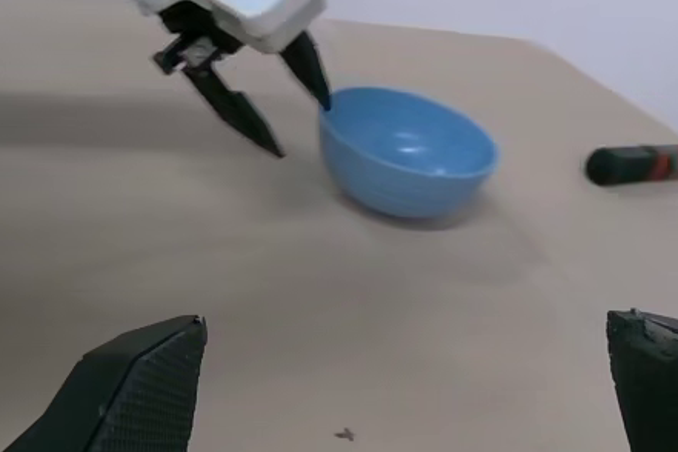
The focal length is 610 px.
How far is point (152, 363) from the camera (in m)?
0.077
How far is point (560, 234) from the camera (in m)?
0.440
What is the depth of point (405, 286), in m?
0.352
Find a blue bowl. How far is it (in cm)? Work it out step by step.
Pixel: (398, 179)
Endpoints: (319, 127), (483, 182)
Size in pixels = sqrt((483 - 319)**2 + (182 - 127)**2) = 173 px
Physical size ~ 11.1 cm
Depth = focal length * physical size / size in pixels = 610 * 11.1 / 173 = 39.1 cm
